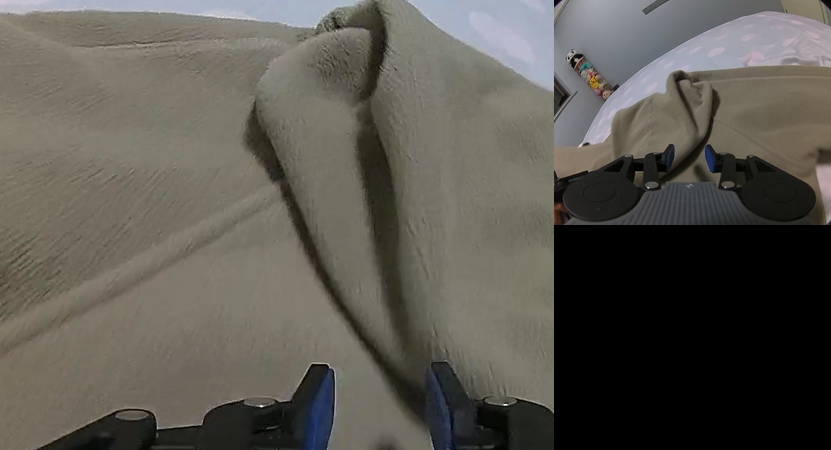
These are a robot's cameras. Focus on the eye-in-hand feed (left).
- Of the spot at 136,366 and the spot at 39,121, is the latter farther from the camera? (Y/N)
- Y
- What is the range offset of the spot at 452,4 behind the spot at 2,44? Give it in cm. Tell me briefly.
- Around 26.2 centimetres, I think.
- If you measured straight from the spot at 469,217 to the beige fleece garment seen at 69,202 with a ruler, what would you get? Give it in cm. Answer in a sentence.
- It's about 13.7 centimetres.
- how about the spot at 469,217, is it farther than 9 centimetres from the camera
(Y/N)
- Y
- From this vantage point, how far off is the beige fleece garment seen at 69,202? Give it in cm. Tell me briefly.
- Maybe 16.6 centimetres.
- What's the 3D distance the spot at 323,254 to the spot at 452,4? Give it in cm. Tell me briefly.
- Approximately 34.5 centimetres.
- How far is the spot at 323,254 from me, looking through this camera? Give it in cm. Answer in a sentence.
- The camera is 19.7 centimetres from the spot at 323,254.
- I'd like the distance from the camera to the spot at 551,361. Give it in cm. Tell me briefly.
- 17.7 centimetres from the camera.
